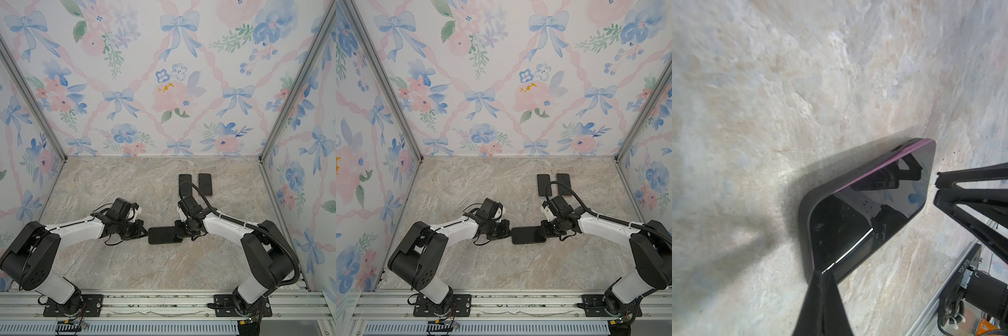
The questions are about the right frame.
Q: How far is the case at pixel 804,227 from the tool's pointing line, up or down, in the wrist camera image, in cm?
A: up by 1.4
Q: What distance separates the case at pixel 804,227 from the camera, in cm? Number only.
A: 10.7
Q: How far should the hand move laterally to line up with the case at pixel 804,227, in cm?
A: left by 0.9
